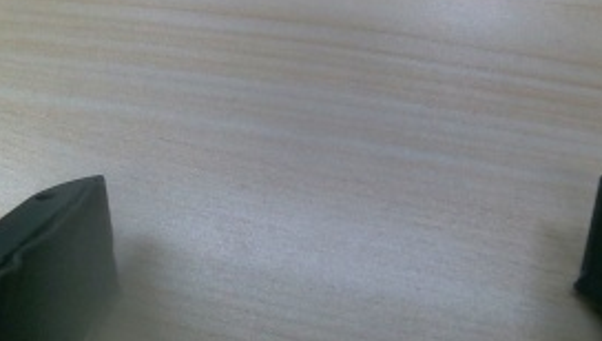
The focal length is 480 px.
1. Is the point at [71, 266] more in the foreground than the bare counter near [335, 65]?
Yes
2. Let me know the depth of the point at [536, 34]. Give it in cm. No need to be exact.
Its depth is about 13 cm.
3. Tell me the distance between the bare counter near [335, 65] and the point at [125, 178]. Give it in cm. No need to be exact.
6 cm or so.
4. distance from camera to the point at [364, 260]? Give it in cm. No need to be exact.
10 cm.
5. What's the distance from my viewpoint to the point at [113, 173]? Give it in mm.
About 110 mm.
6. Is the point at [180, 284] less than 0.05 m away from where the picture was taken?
No
